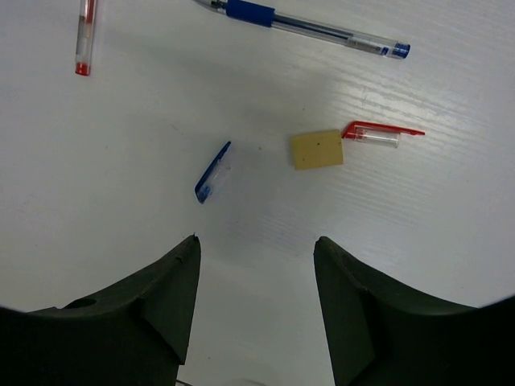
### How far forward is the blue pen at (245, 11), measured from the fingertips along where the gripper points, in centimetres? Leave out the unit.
13.1

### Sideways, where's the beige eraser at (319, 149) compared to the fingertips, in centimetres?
right: 4.0

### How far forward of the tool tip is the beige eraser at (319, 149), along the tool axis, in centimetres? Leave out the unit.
7.7

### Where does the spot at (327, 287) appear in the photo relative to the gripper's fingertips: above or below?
below

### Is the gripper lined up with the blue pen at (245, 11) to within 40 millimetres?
no

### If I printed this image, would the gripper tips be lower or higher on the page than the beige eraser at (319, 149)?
lower

